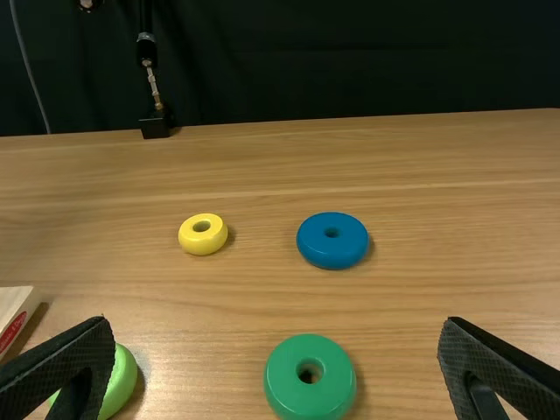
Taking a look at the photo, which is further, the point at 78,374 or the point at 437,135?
the point at 437,135

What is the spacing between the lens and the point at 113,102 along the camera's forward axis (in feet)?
2.347

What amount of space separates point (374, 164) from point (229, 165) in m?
0.200

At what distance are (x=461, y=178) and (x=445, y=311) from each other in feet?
0.703

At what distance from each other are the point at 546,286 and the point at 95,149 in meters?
0.615

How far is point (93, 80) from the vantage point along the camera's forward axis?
2.273 ft

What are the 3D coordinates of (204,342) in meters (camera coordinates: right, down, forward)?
(-0.053, 0.099, 0.256)

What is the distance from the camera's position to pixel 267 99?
690mm

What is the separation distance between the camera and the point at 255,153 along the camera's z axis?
0.508m

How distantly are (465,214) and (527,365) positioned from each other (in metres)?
0.333

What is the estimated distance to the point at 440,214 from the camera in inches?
14.20

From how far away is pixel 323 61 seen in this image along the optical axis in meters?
0.639

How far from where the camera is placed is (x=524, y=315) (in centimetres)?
25.6

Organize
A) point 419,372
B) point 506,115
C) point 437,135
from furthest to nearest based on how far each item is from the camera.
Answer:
point 506,115, point 437,135, point 419,372

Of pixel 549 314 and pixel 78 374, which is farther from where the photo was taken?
pixel 549 314

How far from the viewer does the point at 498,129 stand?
1.705 ft

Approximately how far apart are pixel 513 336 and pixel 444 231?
119mm

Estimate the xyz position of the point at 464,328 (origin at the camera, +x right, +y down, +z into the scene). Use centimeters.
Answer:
(4.6, 2.9, 8.2)

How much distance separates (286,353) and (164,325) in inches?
4.27

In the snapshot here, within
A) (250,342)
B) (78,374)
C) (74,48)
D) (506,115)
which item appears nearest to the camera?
(78,374)

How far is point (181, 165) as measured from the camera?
1.614ft

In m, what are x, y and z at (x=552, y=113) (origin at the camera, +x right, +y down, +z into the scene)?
(0.460, -0.163, 0.556)
